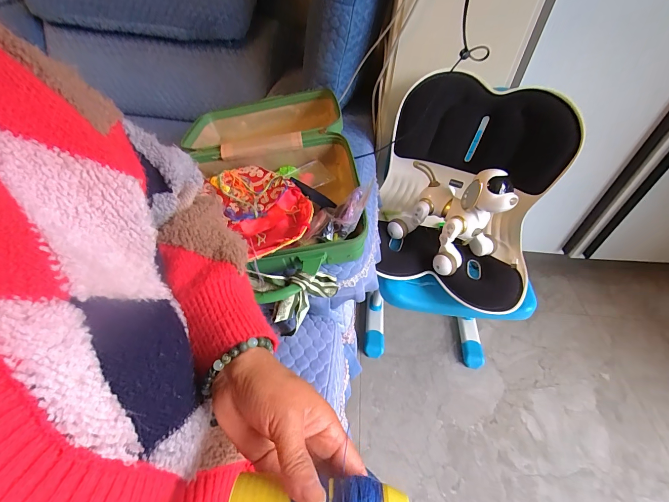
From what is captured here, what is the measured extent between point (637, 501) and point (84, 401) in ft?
3.823

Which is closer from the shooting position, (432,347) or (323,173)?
(323,173)

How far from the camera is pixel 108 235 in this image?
21.5 centimetres

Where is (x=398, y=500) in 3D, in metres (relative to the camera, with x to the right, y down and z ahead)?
(0.041, 0.162, 0.209)

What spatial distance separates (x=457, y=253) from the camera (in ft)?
2.401

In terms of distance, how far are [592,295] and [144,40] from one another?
1829 millimetres

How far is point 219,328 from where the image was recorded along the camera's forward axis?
26.6 centimetres

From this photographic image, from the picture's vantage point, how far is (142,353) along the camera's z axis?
0.203 metres

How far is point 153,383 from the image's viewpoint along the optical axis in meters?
0.205

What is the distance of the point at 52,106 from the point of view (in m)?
0.185

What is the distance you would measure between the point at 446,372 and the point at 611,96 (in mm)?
1070

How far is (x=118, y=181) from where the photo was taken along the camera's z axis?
0.206 m

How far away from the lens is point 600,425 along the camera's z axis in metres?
0.887

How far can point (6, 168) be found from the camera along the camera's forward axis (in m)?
0.169

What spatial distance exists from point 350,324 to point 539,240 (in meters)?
0.962

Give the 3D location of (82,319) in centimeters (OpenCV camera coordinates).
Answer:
(-13.3, 3.6, 17.0)

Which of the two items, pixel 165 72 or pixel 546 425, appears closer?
pixel 546 425

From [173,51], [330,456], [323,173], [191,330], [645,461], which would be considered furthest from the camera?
[173,51]

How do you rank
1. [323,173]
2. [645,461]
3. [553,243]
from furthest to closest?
1. [553,243]
2. [645,461]
3. [323,173]

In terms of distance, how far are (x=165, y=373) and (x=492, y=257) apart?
0.800 metres

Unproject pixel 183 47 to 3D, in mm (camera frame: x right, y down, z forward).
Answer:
(-482, -650, 1028)

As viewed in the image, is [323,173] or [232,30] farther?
[232,30]

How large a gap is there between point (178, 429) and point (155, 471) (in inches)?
1.04
